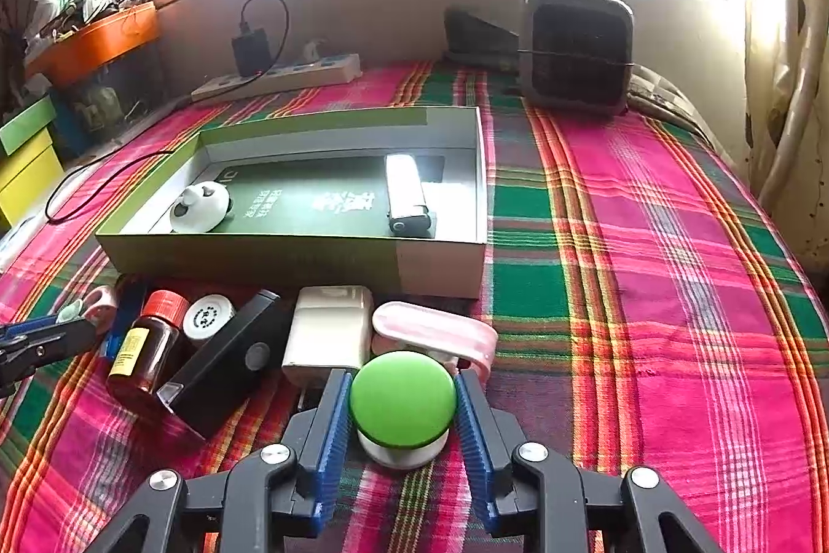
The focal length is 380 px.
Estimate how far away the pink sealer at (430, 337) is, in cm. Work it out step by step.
Physical size ≈ 4.7 cm
Edge pixels: (372, 322), (494, 355)
Size in pixels = √((494 - 372)² + (355 - 322)²) = 126 px
Depth = focal length · physical size / size in pixels = 380 · 4.7 / 126 = 14.2 cm
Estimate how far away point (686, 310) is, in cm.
15.7
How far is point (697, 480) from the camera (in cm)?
10.0
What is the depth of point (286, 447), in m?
0.078
